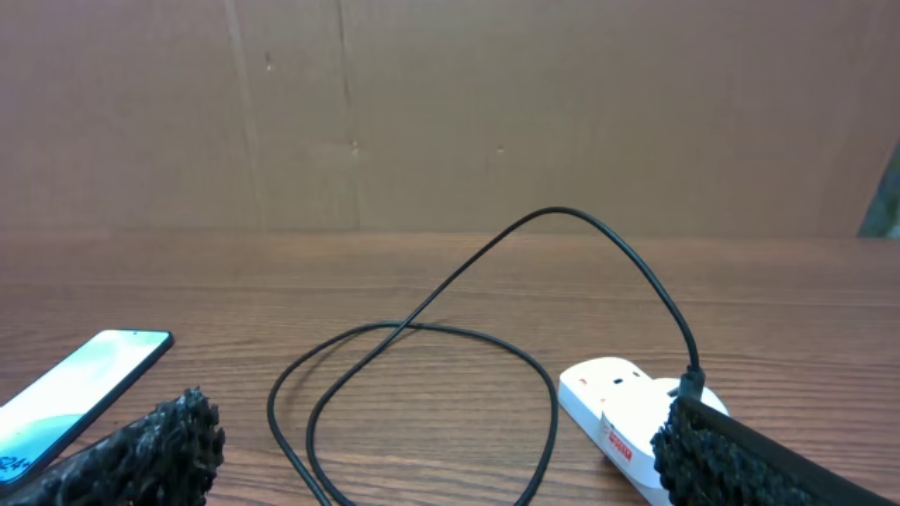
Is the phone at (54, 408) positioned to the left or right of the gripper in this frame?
left
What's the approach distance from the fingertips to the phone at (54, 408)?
185mm
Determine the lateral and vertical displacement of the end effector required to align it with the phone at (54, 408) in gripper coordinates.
left 295mm and down 177mm
